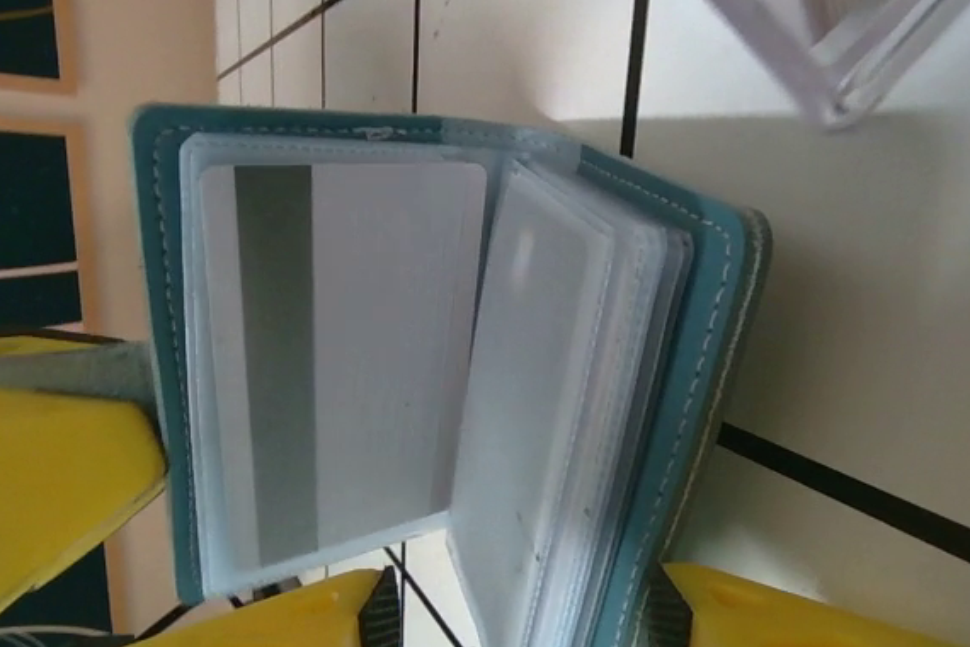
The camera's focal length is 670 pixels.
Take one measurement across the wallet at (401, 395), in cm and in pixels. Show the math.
Actual size ≈ 9.1 cm
Edge pixels: (150, 314), (691, 489)
Size in the image = √((691 − 150)² + (489 − 314)²) = 569 px
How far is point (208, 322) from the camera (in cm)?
10.9
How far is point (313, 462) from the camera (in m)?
0.13
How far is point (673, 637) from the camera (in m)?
0.08
